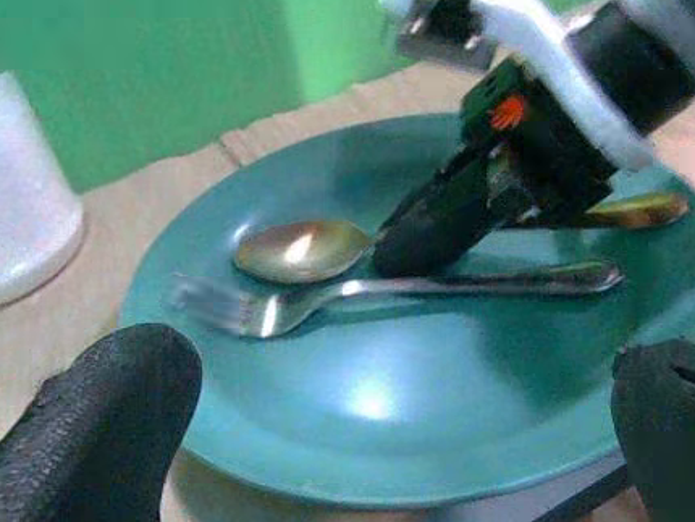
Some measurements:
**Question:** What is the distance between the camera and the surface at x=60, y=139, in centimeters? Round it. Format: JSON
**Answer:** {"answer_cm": 41}

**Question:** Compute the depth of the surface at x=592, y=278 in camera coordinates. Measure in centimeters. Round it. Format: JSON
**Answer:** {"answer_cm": 26}

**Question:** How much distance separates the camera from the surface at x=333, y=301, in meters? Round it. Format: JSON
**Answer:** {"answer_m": 0.28}

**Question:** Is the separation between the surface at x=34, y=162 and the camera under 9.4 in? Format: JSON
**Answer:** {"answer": false}

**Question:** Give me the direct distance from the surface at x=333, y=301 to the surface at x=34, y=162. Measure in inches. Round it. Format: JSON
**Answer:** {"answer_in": 7}

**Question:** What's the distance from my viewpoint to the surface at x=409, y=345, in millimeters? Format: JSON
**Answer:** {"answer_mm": 259}

